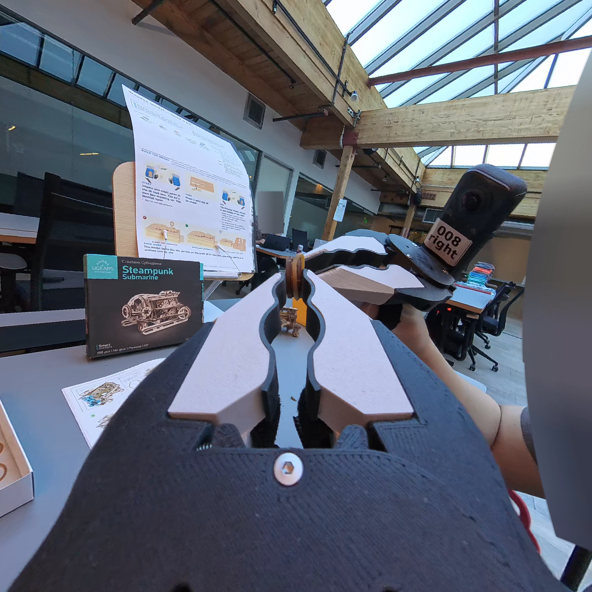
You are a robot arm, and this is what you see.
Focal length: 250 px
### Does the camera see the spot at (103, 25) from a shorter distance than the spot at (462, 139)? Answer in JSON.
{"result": true}

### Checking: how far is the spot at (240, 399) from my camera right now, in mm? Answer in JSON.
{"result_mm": 68}

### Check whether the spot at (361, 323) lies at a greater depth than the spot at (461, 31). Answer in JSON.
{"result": false}

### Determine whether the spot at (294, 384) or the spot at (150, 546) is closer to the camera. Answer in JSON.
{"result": "spot at (150, 546)"}

